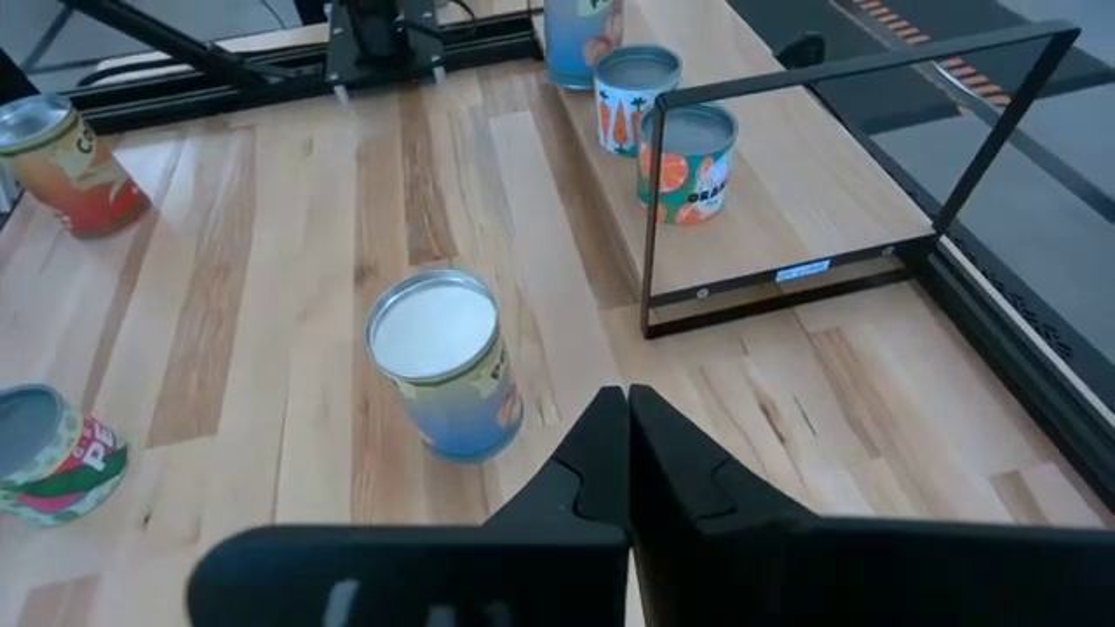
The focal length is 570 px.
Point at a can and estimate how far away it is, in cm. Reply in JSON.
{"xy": [436, 340], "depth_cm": 28.2}
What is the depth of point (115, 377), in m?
0.398
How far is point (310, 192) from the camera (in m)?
0.512
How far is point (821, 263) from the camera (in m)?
0.365
